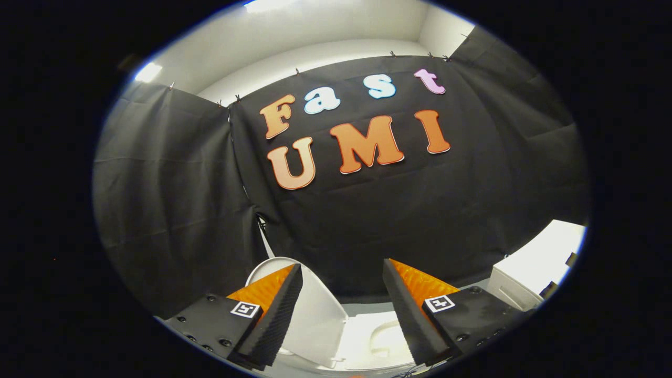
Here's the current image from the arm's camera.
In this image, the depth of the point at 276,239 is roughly 115.7 cm.
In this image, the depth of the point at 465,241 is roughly 84.9 cm.
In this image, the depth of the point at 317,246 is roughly 105.8 cm.
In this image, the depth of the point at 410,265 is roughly 93.7 cm.
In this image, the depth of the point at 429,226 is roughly 89.4 cm.
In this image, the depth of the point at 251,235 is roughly 102.1 cm.
